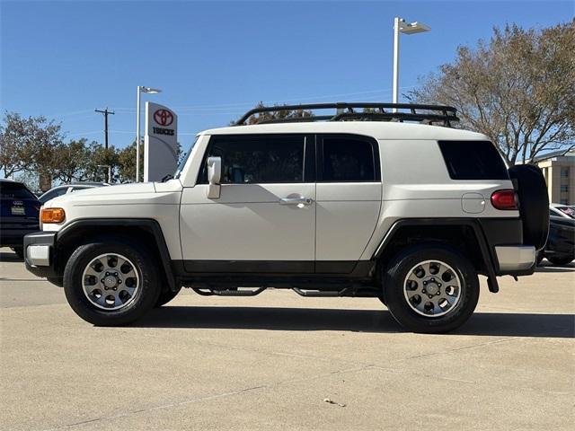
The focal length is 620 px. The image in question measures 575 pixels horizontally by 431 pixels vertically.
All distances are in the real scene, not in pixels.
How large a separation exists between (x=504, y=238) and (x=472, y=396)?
2.23 metres

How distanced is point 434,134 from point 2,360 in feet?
14.8

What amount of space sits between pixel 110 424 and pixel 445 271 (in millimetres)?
3669

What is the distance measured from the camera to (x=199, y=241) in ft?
20.6

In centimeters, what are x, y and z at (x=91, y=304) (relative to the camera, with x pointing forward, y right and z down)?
(632, -199, 91)

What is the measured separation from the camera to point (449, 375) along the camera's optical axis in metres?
4.80

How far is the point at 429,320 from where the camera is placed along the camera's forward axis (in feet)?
20.2

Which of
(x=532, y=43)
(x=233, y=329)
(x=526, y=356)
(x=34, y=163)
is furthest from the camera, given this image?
(x=34, y=163)

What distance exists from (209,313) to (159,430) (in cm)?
383

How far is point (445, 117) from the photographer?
22.4 ft

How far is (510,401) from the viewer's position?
4.23 metres

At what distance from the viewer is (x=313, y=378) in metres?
4.67

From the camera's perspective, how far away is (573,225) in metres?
14.0

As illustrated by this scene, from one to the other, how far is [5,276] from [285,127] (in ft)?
23.3

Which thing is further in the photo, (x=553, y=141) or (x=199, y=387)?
(x=553, y=141)

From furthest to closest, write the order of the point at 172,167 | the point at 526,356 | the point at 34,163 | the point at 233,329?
the point at 34,163 > the point at 172,167 > the point at 233,329 > the point at 526,356

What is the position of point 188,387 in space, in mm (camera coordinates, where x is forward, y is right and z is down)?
(4430, -706, 1224)

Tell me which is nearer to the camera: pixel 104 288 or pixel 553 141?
pixel 104 288

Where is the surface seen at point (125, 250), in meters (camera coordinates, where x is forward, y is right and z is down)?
(6.27, -1.63, 0.36)

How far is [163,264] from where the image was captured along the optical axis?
627 cm

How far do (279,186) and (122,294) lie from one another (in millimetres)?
1961

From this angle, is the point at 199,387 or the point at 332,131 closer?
the point at 199,387

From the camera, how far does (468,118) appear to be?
26406mm
